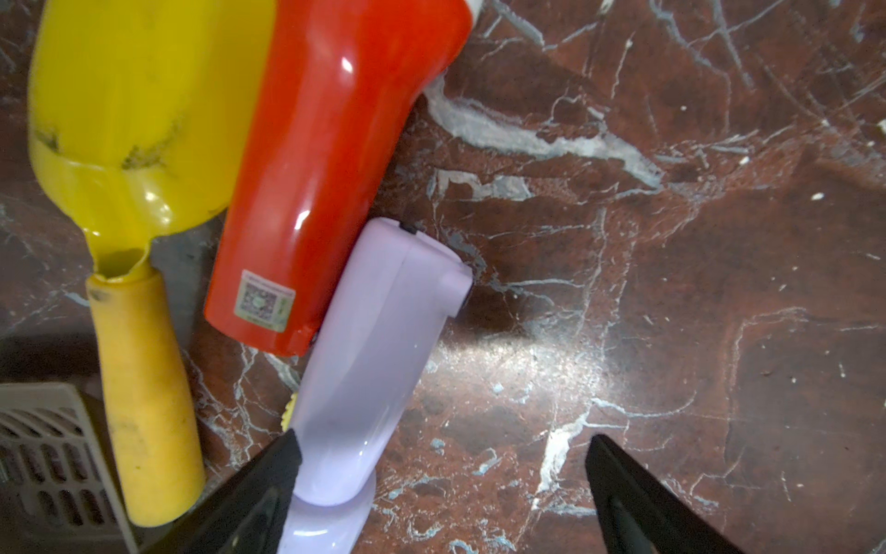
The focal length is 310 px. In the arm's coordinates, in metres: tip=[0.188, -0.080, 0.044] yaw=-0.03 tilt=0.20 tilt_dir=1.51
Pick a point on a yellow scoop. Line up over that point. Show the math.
Yellow scoop: pixel (146, 77)
Going straight down, the gripper lands at: (441, 376)
Gap right in the image ≈ -0.078 m
Gap up in the image ≈ 0.100 m
Image right, in the arm's axes = (cos(yaw), sin(yaw)) = (cos(-0.03), sin(-0.03)) = (1.000, -0.030)
Image up, in the arm's axes = (-sin(yaw), cos(yaw)) = (0.030, 1.000)
Move = gap right × image right + gap up × image up = -0.078 × (1.000, -0.030) + 0.100 × (0.030, 1.000) = (-0.075, 0.102) m
Target = tip + move = (0.188, -0.080) + (-0.075, 0.102) = (0.113, 0.022) m
Length of the move = √((-0.075)² + 0.102²) = 0.127 m
Lined up to begin with (within 0.02 m)? 0.127 ≥ 0.02, so no
